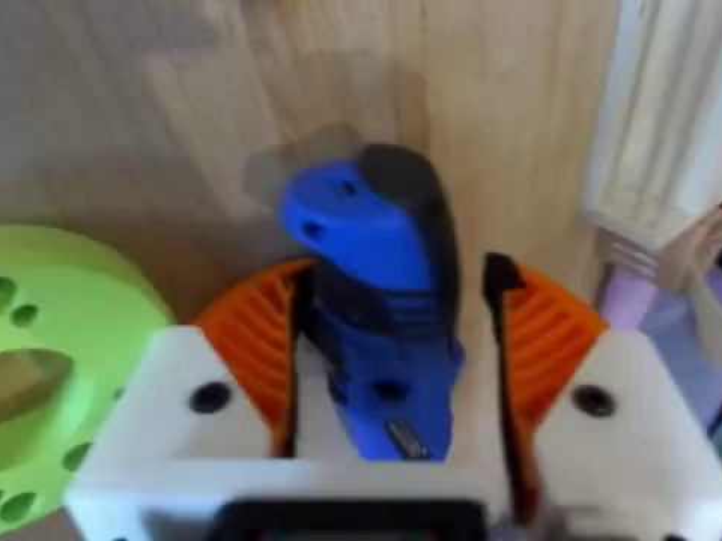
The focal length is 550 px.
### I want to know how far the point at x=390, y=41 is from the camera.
18.4 centimetres

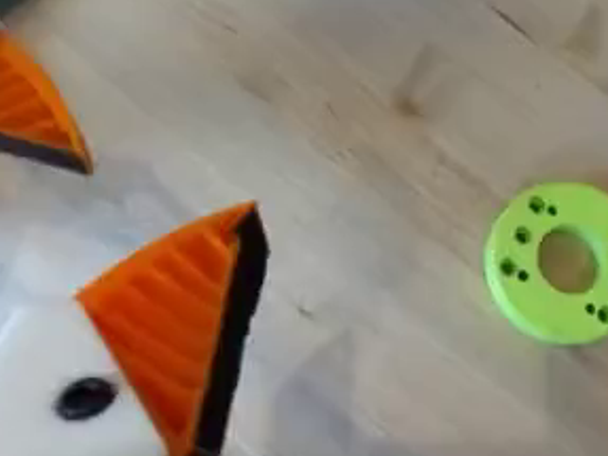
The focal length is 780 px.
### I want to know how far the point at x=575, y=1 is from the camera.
45.6 centimetres

